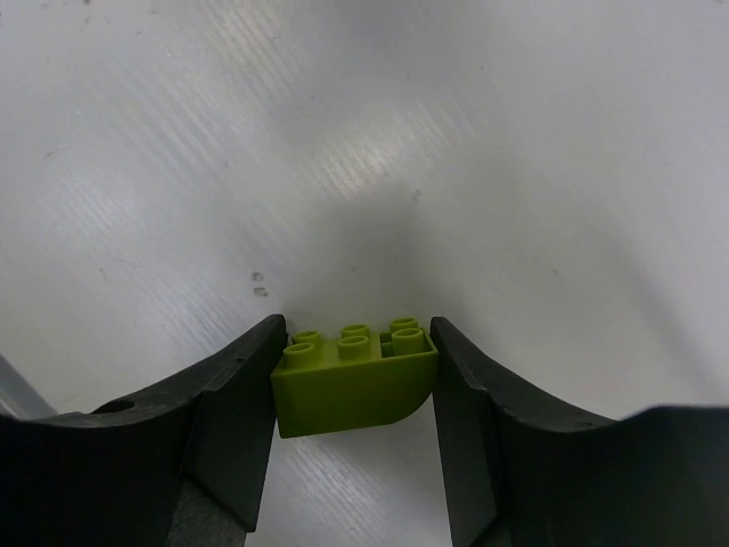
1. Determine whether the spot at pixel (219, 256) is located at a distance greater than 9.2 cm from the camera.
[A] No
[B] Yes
[B] Yes
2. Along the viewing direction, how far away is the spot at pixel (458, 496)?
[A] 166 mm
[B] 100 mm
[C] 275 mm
[B] 100 mm
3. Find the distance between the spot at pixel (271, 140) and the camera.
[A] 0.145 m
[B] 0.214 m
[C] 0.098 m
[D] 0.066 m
[A] 0.145 m
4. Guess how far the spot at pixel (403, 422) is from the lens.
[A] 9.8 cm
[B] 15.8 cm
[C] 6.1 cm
[B] 15.8 cm
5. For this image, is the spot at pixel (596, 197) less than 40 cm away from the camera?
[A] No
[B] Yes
[B] Yes
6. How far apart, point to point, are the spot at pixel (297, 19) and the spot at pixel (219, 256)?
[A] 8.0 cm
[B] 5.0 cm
[A] 8.0 cm
